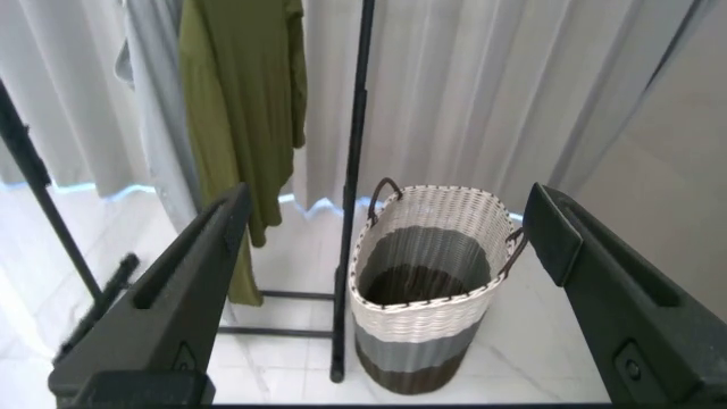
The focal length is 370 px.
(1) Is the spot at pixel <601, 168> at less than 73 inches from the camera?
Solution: yes
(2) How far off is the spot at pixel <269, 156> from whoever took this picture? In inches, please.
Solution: approx. 31.4 inches
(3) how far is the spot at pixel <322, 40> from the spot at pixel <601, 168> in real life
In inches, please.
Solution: approx. 45.0 inches
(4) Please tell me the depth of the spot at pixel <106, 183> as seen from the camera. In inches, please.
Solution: approx. 59.5 inches
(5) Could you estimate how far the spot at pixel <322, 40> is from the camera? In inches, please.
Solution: approx. 48.1 inches
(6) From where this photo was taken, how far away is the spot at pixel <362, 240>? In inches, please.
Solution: approx. 33.6 inches
